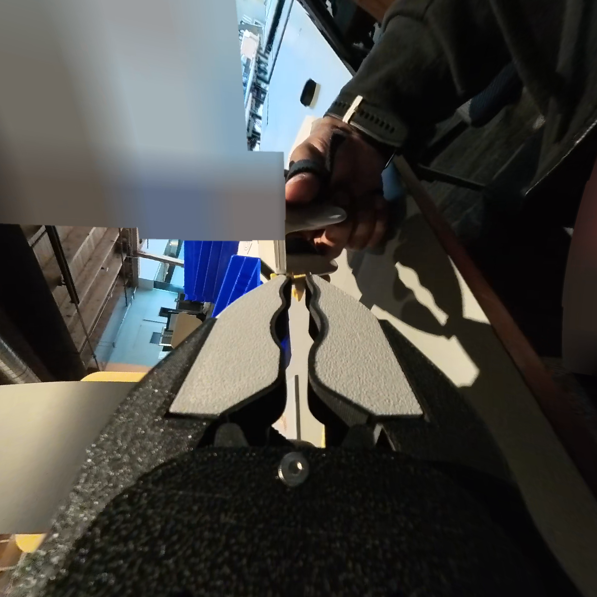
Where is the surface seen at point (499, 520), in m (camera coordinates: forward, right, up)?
(0.046, 0.037, -0.040)

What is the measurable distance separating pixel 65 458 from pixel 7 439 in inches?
5.95

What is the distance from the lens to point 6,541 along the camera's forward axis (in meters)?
3.838

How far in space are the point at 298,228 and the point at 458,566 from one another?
0.485 ft

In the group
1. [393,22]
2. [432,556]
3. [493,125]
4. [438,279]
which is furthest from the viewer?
[493,125]

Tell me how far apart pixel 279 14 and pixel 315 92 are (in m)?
4.238

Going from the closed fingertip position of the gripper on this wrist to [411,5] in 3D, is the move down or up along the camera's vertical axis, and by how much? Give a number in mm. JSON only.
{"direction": "up", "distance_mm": 215}

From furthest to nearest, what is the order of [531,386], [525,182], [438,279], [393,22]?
[525,182] → [393,22] → [438,279] → [531,386]

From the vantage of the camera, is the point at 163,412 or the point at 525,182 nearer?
the point at 163,412

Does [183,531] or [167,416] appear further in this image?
[167,416]

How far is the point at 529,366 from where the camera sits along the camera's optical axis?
0.411 ft

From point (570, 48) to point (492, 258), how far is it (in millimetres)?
194

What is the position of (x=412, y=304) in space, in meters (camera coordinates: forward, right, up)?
(0.197, 0.090, -0.005)

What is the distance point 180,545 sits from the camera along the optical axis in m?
0.040

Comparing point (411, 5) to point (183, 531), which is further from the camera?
point (411, 5)

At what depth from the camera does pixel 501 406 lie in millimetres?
130

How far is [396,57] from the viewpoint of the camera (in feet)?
0.671

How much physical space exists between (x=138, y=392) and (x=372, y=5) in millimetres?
1667

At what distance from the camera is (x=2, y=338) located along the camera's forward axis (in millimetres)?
2655

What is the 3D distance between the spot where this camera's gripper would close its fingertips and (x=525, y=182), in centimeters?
29.5

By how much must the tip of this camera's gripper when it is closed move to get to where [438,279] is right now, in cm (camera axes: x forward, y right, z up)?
(3.7, 10.1, 0.3)

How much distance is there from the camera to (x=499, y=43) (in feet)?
0.589

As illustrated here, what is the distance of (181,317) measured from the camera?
6.971 ft

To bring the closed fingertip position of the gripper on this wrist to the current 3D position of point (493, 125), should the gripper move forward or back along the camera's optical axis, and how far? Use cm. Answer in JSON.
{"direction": "forward", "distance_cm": 85.2}

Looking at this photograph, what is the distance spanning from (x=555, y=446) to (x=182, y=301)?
3337mm

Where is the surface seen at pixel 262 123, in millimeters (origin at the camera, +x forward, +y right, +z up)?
(2002, -287, 1395)

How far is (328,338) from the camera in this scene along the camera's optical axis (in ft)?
0.281
